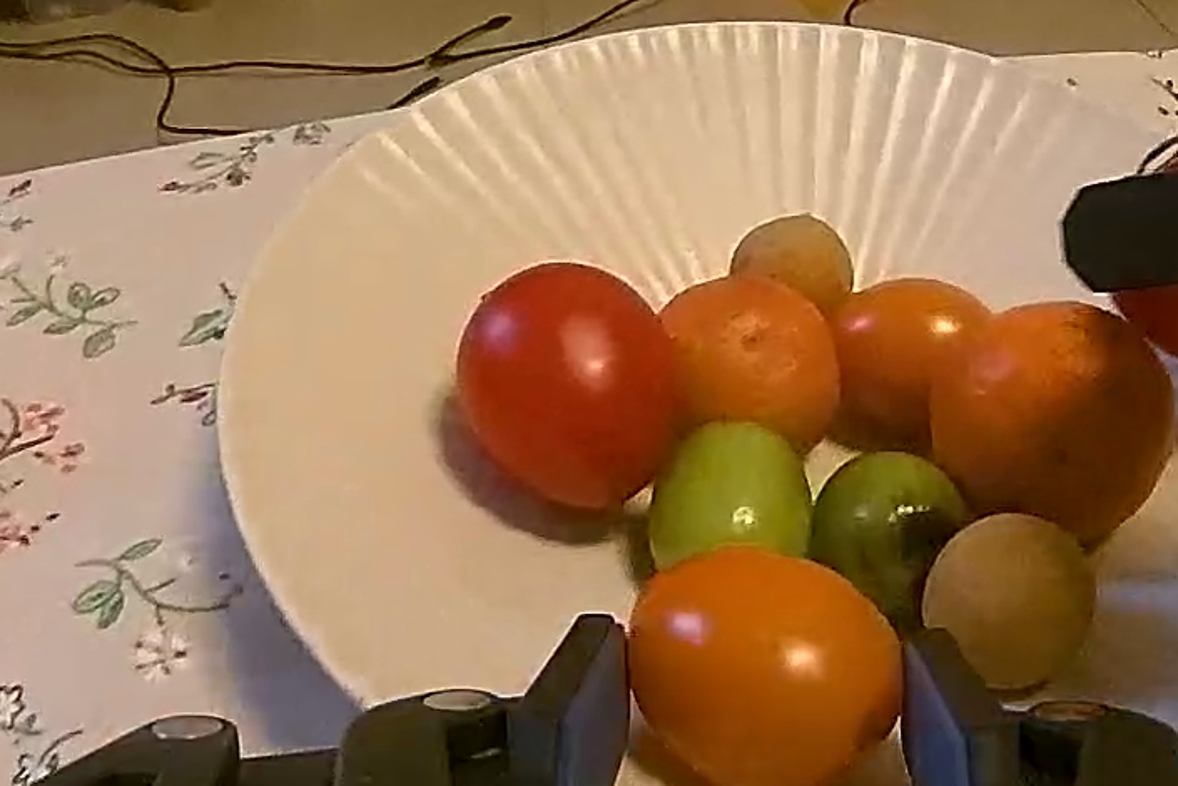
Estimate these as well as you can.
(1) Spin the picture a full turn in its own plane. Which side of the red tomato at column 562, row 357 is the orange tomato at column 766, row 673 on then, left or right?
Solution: right
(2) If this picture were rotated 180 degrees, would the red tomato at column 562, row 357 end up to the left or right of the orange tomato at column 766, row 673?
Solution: right
